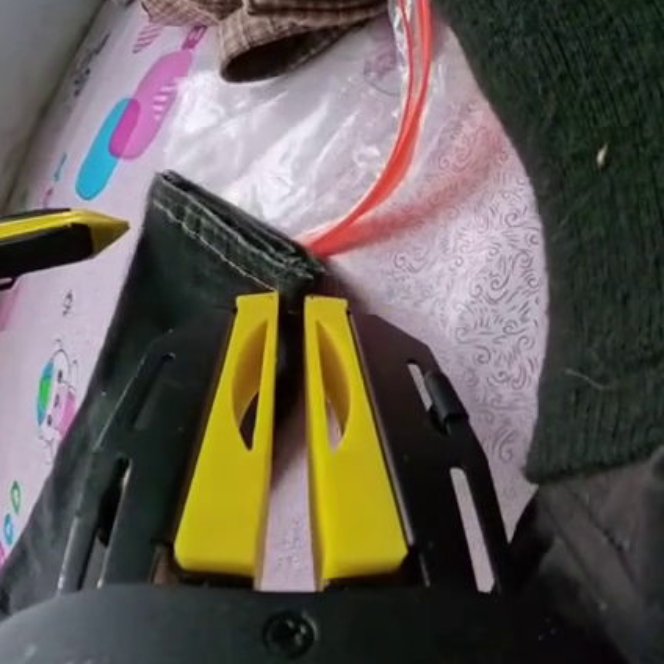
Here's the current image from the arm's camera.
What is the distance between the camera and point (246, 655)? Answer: The estimated depth of point (246, 655) from the camera is 1.8 inches.
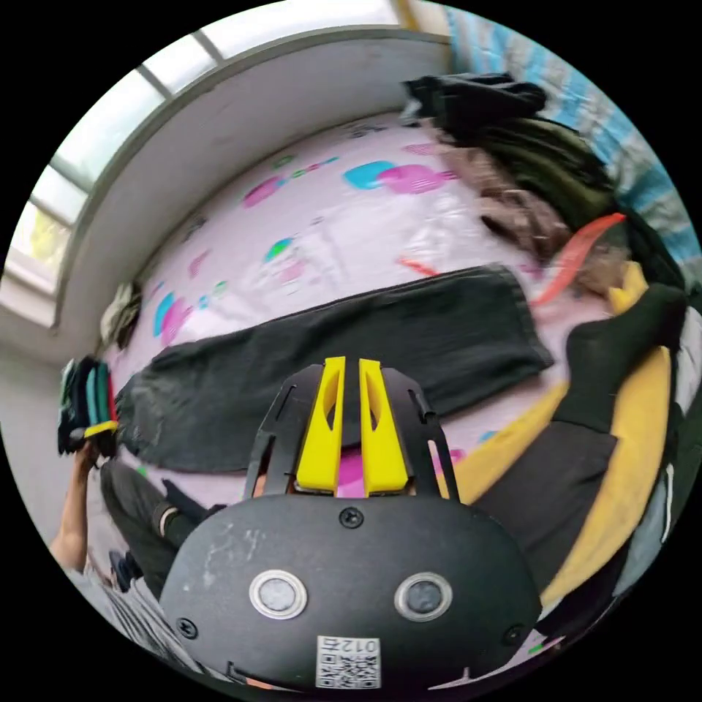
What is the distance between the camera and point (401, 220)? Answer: The estimated depth of point (401, 220) from the camera is 15.5 inches.
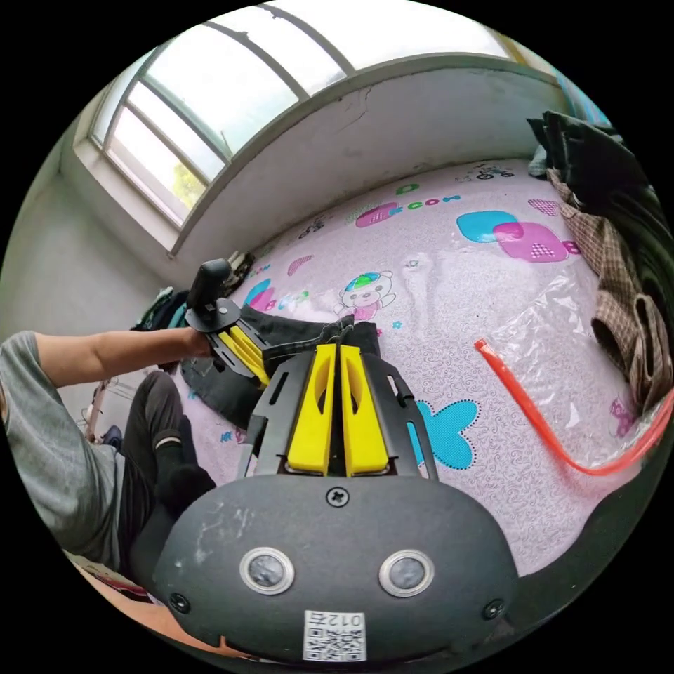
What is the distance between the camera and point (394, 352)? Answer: The estimated depth of point (394, 352) from the camera is 13.0 inches.
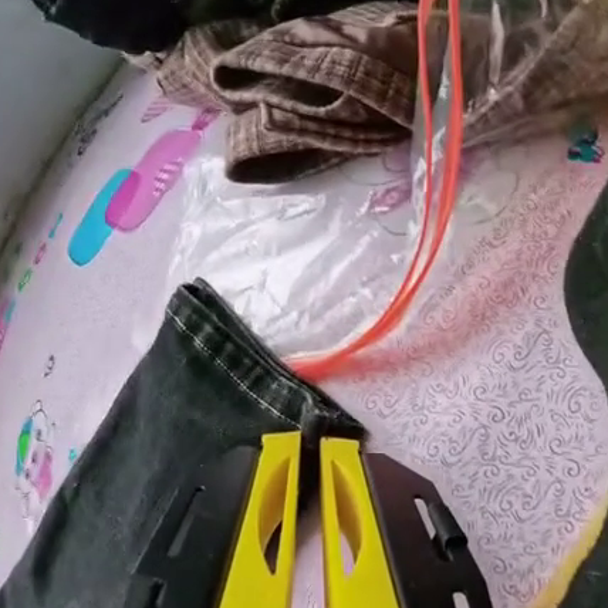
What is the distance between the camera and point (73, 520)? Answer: The estimated depth of point (73, 520) from the camera is 13.0 inches.
